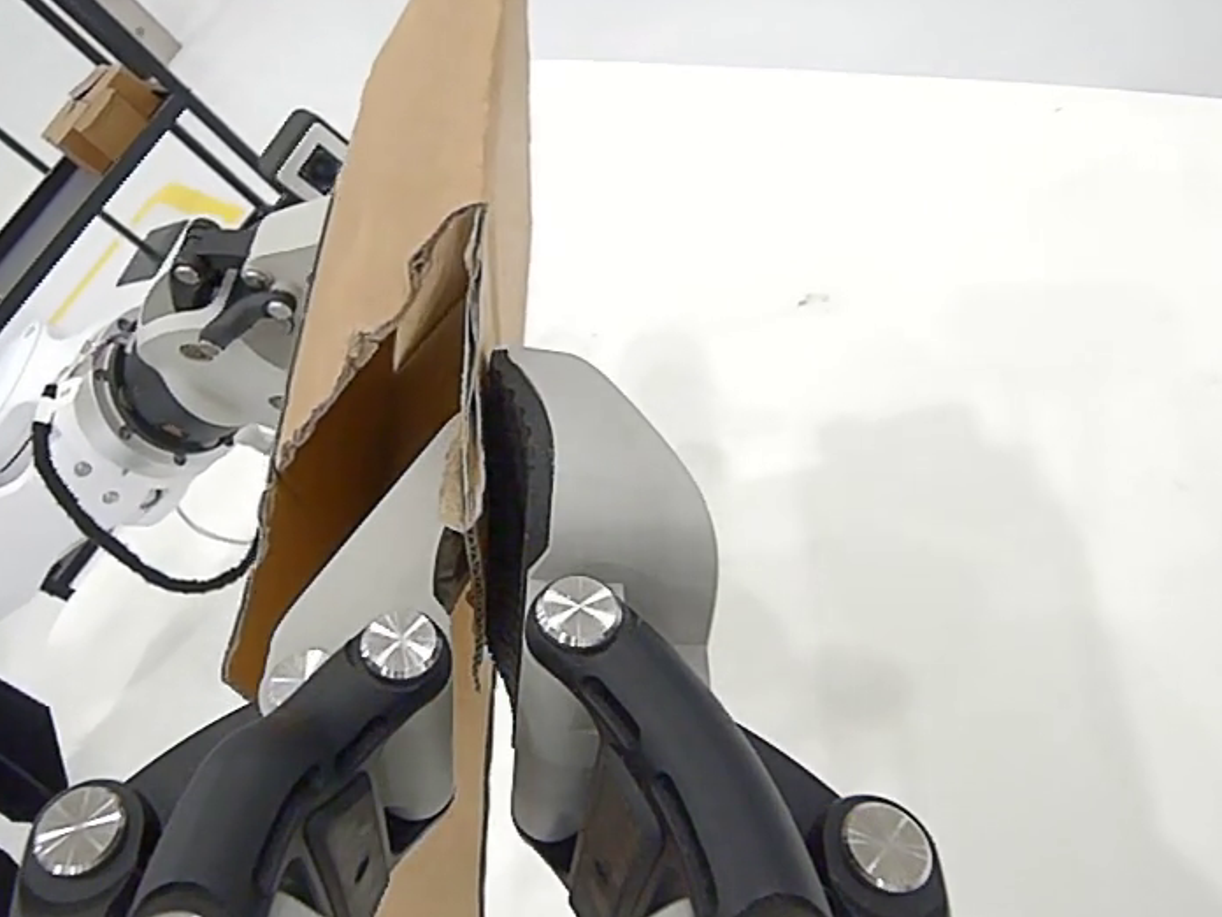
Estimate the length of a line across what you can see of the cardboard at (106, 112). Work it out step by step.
True span ~ 16.2 cm
Edge pixels: (72, 159), (134, 75)
Span in the image = sqrt((134 - 72)**2 + (159 - 75)**2) = 104 px
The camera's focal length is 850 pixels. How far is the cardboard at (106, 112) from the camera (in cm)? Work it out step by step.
Depth = focal length * true span / span in the image = 850 * 16.2 / 104 = 132.4 cm
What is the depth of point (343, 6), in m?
2.903
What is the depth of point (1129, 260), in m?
0.296
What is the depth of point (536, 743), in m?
0.087
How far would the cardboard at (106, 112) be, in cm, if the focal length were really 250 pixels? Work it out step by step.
Depth = focal length * true span / span in the image = 250 * 16.2 / 104 = 38.9 cm
